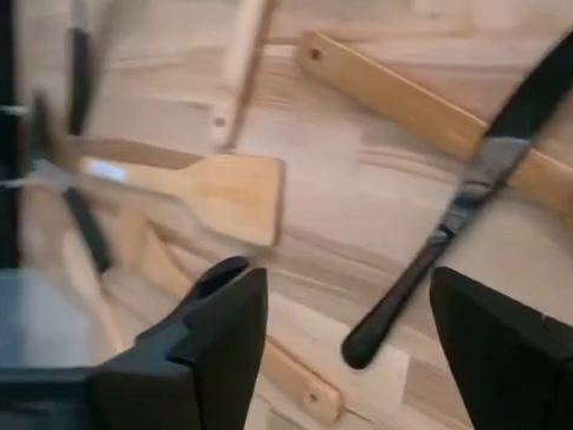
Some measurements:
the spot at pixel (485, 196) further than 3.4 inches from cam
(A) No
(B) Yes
B
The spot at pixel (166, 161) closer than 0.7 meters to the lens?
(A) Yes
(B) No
A
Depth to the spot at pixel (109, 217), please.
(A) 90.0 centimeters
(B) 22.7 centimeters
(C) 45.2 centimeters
C
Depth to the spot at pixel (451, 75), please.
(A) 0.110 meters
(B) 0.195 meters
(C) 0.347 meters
B
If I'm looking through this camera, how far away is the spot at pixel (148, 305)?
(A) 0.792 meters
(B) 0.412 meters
B
